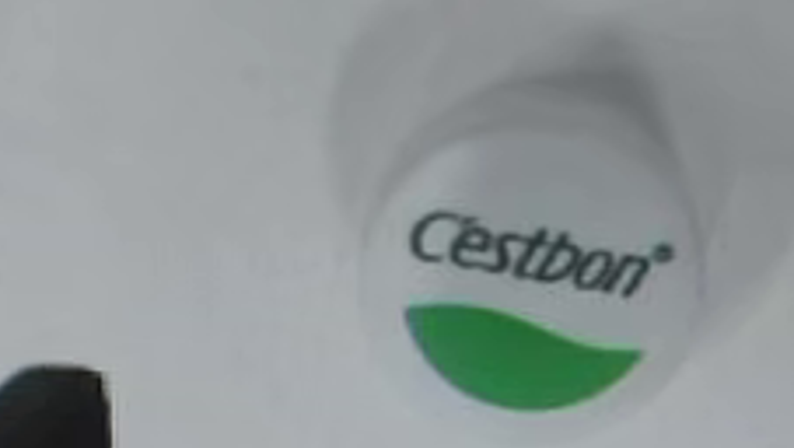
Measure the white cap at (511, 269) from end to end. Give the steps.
Actual size ~ 3.0 cm
Opposite edges: (369, 321), (688, 205)
Apparent size = sqrt((688 - 369)**2 + (321 - 205)**2) = 339 px
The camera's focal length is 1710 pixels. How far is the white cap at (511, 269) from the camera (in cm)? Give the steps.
Depth = focal length * actual size / apparent size = 1710 * 3.0 / 339 = 15.1 cm
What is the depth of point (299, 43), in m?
0.154
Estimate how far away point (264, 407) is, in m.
0.164
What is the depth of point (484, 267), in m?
0.148
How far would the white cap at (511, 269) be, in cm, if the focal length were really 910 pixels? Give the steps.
Depth = focal length * actual size / apparent size = 910 * 3.0 / 339 = 8.1 cm
